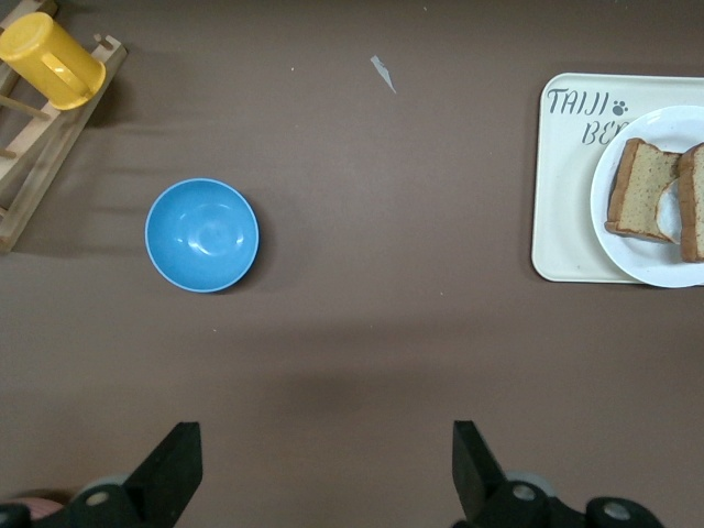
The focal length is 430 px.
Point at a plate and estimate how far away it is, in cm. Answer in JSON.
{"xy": [673, 129], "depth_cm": 52.4}
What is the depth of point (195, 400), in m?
0.565
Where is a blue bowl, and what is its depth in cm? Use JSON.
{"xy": [201, 231], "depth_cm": 53.7}
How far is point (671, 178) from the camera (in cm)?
52.3
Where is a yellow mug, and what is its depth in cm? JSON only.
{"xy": [37, 48], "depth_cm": 42.2}
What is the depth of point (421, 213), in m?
0.552
